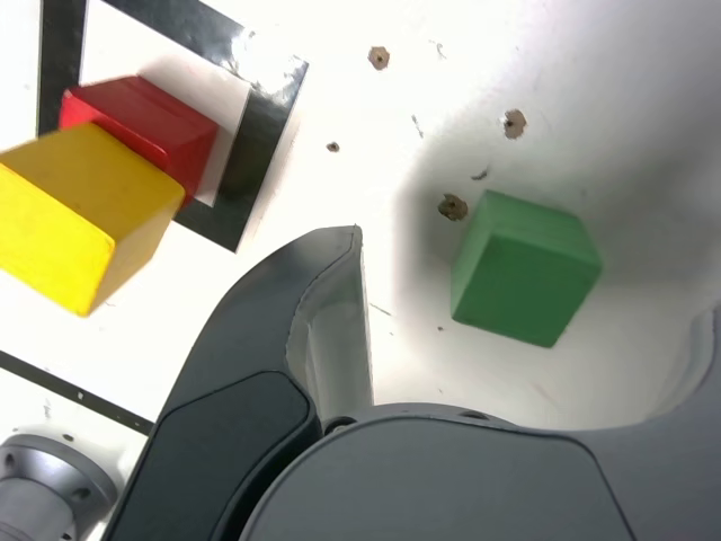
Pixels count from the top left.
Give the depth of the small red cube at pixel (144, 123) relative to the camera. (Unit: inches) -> About 6.2 in
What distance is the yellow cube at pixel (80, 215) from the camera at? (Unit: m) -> About 0.124 m
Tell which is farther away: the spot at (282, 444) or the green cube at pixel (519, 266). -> The green cube at pixel (519, 266)
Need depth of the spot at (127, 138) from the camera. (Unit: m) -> About 0.152 m
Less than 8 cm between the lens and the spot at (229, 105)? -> No
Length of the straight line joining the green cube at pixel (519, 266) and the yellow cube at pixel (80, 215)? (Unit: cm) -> About 13.7 cm
